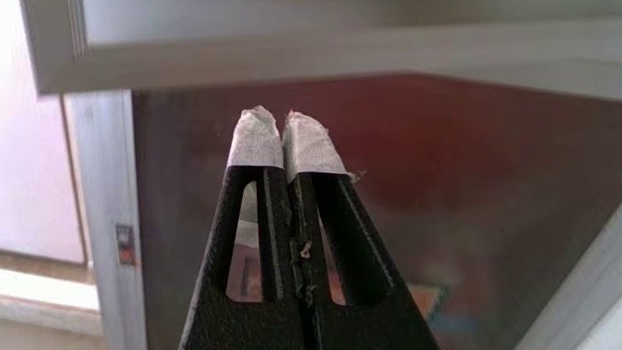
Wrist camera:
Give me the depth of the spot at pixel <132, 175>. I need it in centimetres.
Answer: 63.6 cm
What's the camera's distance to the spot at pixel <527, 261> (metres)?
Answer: 0.673 m
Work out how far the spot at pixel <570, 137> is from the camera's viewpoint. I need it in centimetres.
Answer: 56.2 cm
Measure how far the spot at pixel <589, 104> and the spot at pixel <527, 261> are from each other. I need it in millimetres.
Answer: 209 mm
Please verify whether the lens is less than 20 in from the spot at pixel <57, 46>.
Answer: yep
